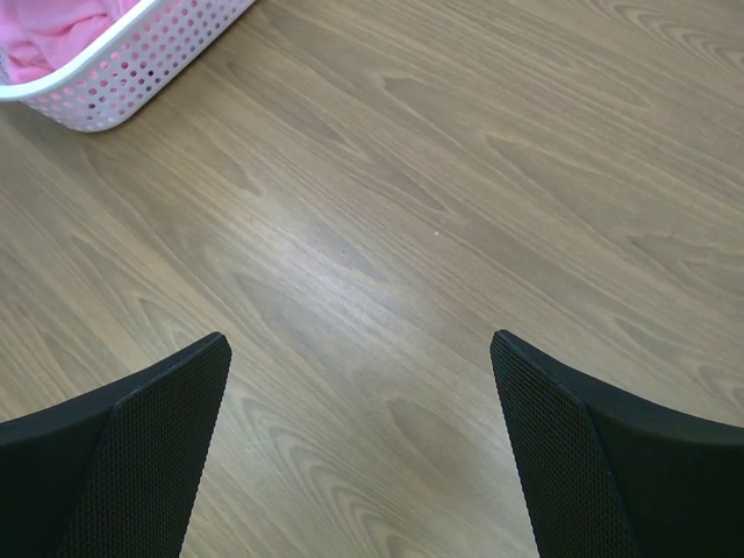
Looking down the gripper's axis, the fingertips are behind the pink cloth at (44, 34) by 338 millimeters.
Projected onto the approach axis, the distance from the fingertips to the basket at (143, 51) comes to 316 millimeters.
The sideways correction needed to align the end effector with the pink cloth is 278 millimeters to the left.
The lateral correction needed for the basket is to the left.
